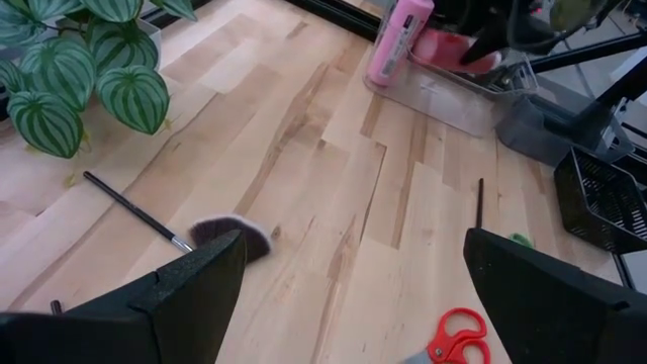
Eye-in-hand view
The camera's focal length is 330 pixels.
(1) distance from pixel column 181, row 310 to pixel column 366, row 66, in millimetres? No need to be exact. Number only.
Solution: 564
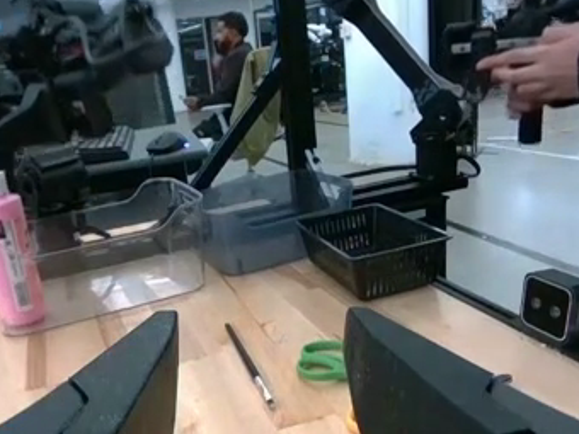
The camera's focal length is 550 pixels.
(2) distance from pixel column 368, row 186 to pixel column 34, row 7, in millimetres? No need to be exact. Number only.
Solution: 579
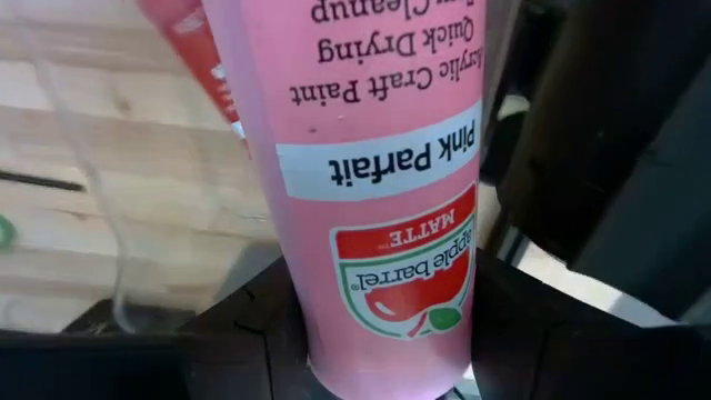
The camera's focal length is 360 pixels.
(3) distance from pixel column 681, row 232 to pixel column 356, row 376, in millimetres? No need to be exact. Number only.
Solution: 70
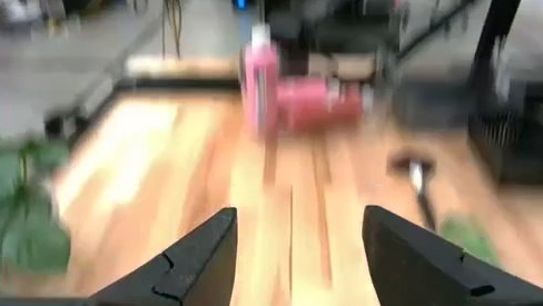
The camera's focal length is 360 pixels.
(4) distance from pixel column 163, row 273 to pixel column 540, row 268, in millimetres? No need to be exact. Number only.
Solution: 460
